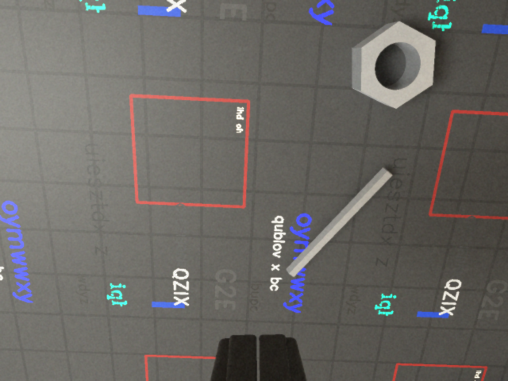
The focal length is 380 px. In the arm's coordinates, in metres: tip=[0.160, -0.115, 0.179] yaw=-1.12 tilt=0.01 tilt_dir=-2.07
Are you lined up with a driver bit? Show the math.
Driver bit: pixel (340, 221)
Spot straight below the gripper: (254, 214)
Offset right in the image ≈ 0.046 m
Offset up in the image ≈ -0.002 m
Image right, in the arm's axes = (cos(yaw), sin(yaw)) = (cos(-1.12), sin(-1.12)) = (0.436, -0.900)
Image up, in the arm's axes = (-sin(yaw), cos(yaw)) = (0.900, 0.436)
Move = offset right × image right + offset up × image up = 0.046 × (0.436, -0.900) + (-0.002) × (0.900, 0.436) = (0.018, -0.042) m
New position = tip + move = (0.160, -0.115) + (0.018, -0.042) = (0.178, -0.157) m
Length of the move = √(0.018² + (-0.042)²) = 0.046 m
Lined up (within 0.02 m)? 0.046 ≥ 0.02, so no
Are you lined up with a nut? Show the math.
Nut: pixel (414, 68)
Spot straight below the gripper: (254, 214)
Offset right in the image ≈ 0.074 m
Offset up in the image ≈ 0.077 m
Image right, in the arm's axes = (cos(yaw), sin(yaw)) = (cos(-1.12), sin(-1.12)) = (0.436, -0.900)
Image up, in the arm's axes = (-sin(yaw), cos(yaw)) = (0.900, 0.436)
Move = offset right × image right + offset up × image up = 0.074 × (0.436, -0.900) + 0.077 × (0.900, 0.436) = (0.102, -0.033) m
New position = tip + move = (0.160, -0.115) + (0.102, -0.033) = (0.262, -0.148) m
Length of the move = √(0.102² + (-0.033)²) = 0.107 m
Lined up (within 0.02 m)? 0.107 ≥ 0.02, so no
